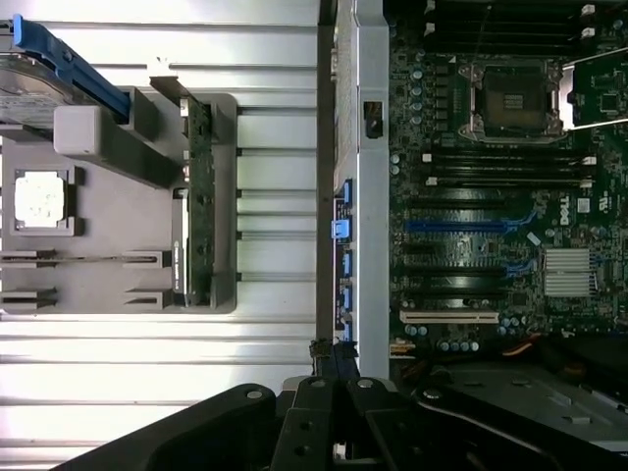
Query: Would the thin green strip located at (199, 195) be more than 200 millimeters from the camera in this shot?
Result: yes
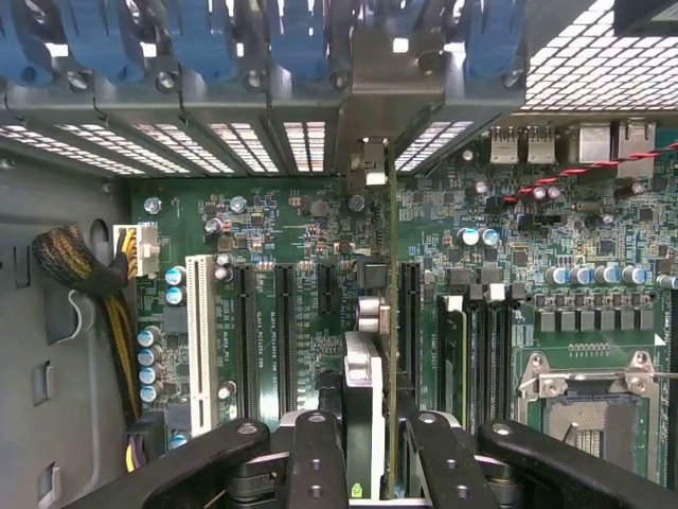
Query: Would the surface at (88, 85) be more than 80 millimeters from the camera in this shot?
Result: yes
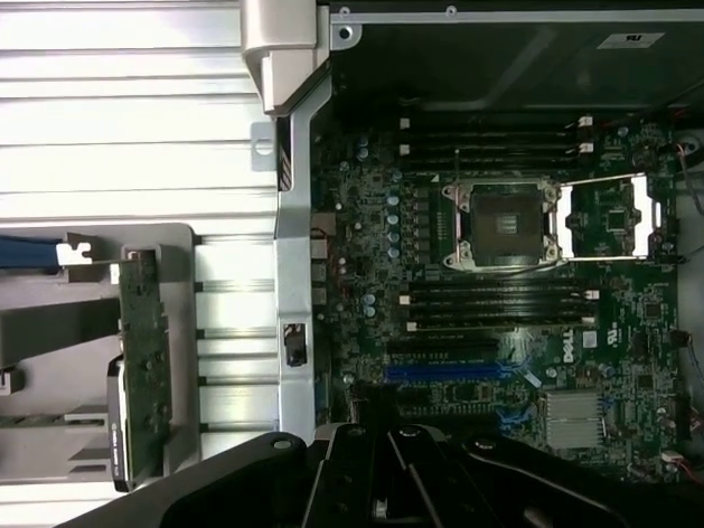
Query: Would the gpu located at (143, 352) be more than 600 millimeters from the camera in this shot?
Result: no
